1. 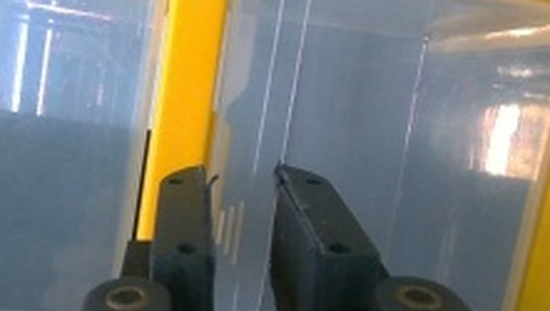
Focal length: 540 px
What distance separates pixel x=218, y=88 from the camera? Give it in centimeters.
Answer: about 9.5 centimetres
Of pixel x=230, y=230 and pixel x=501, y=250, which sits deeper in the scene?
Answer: pixel x=501, y=250
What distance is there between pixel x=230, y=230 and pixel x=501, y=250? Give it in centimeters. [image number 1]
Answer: about 6.6 centimetres
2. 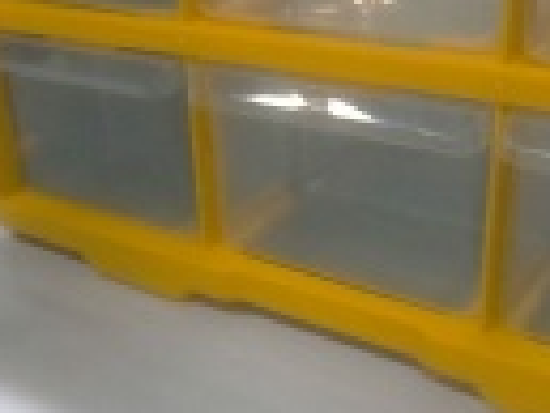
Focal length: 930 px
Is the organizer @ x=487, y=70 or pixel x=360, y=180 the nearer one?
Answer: the organizer @ x=487, y=70
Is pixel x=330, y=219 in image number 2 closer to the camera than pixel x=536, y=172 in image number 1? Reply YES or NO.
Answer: NO
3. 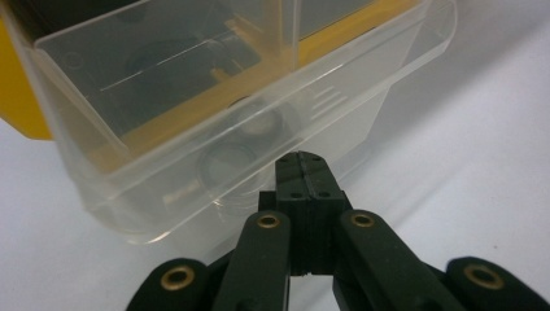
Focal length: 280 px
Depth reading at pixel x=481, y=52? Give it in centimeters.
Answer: about 22.8 centimetres
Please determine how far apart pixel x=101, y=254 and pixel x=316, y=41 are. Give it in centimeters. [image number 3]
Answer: about 19.1 centimetres
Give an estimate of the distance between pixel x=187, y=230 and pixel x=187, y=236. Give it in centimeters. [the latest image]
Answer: about 0.3 centimetres
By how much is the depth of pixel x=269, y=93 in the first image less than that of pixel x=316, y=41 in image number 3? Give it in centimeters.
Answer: 11.0 centimetres
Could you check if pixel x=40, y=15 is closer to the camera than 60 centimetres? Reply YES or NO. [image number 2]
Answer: YES
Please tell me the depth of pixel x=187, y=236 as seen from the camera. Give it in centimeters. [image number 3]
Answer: about 13.9 centimetres
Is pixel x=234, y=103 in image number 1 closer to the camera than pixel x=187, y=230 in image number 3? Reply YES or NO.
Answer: YES
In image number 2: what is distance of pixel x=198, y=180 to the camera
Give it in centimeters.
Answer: about 36.6 centimetres
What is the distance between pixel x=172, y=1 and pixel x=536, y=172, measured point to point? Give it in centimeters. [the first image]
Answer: about 8.3 centimetres
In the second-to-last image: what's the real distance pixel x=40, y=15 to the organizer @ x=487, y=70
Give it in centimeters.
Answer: about 18.9 centimetres
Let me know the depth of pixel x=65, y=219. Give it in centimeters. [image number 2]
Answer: about 41.3 centimetres
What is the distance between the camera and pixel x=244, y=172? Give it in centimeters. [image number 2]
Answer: about 36.0 centimetres
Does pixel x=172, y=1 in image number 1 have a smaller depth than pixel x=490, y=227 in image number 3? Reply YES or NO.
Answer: YES
